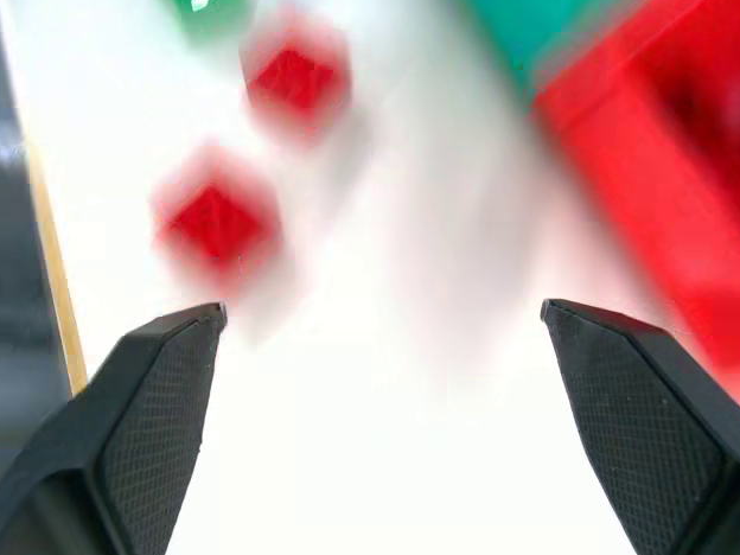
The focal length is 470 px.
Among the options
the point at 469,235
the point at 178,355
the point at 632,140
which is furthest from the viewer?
the point at 469,235

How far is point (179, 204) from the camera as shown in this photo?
6.83 inches

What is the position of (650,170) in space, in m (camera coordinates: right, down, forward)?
(0.088, -0.034, 0.147)

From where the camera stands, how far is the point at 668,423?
0.213 ft

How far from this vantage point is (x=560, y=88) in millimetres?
162

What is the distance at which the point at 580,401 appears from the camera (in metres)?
0.089

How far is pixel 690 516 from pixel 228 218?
0.155 meters

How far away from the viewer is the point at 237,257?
17.0 cm

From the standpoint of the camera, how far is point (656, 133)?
14.5cm

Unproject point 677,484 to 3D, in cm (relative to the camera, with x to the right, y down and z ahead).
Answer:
(4.2, 2.8, 6.3)

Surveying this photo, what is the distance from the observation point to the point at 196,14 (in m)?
0.215

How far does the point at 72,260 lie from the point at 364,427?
122 mm

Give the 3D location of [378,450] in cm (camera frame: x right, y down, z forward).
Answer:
(0.3, 5.7, 15.4)

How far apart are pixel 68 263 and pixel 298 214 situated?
0.281 ft

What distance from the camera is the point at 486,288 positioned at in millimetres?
176

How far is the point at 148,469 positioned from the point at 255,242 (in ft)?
0.379

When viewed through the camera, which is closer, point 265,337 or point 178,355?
point 178,355

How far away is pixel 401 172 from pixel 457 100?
4.6 cm

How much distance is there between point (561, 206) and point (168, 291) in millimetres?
153

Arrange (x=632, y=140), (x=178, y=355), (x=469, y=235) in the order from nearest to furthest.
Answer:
(x=178, y=355), (x=632, y=140), (x=469, y=235)

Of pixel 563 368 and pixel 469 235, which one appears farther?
pixel 469 235

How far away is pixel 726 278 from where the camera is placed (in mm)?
135

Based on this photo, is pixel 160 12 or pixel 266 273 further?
pixel 160 12
